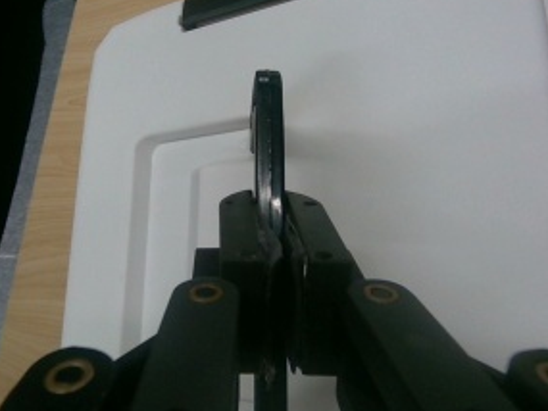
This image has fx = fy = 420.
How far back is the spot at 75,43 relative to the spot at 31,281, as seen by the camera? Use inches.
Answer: The gap is 2.4 inches.
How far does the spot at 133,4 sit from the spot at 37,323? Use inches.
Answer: 13.3 inches or so.
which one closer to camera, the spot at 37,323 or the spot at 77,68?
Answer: the spot at 37,323
